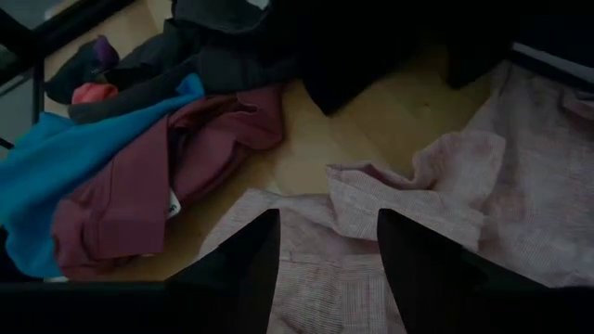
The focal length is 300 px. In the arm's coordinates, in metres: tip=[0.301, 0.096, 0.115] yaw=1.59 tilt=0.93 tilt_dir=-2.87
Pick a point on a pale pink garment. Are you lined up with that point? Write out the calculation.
Pale pink garment: pixel (522, 148)
Where the gripper would land, going straight down: (358, 260)
Offset right in the picture ≈ 0.121 m
Offset up in the picture ≈ 0.085 m
Picture right, in the arm's axes = (cos(yaw), sin(yaw)) = (cos(1.59), sin(1.59)) = (-0.019, 1.000)
Picture up, in the arm's axes = (-sin(yaw), cos(yaw)) = (-1.000, -0.019)
Move = offset right * picture right + offset up * picture up = 0.121 * (-0.019, 1.000) + 0.085 * (-1.000, -0.019) = (-0.087, 0.119) m
Goal = tip + move = (0.301, 0.096) + (-0.087, 0.119) = (0.214, 0.215) m
Distance to move = sqrt((-0.087)^2 + 0.119^2) = 0.147 m
Lined up (within 0.02 m)? 0.147 >= 0.02, so no
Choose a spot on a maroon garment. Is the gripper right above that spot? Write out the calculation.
Maroon garment: pixel (195, 147)
Where the gripper would land, going straight down: (358, 260)
Offset right in the picture ≈ -0.132 m
Offset up in the picture ≈ 0.109 m
Picture right, in the arm's axes = (cos(yaw), sin(yaw)) = (cos(1.59), sin(1.59)) = (-0.019, 1.000)
Picture up, in the arm's axes = (-sin(yaw), cos(yaw)) = (-1.000, -0.019)
Move = offset right * picture right + offset up * picture up = -0.132 * (-0.019, 1.000) + 0.109 * (-1.000, -0.019) = (-0.106, -0.134) m
Goal = tip + move = (0.301, 0.096) + (-0.106, -0.134) = (0.195, -0.038) m
Distance to move = sqrt((-0.106)^2 + (-0.134)^2) = 0.171 m
Lined up (within 0.02 m)? 0.171 >= 0.02, so no
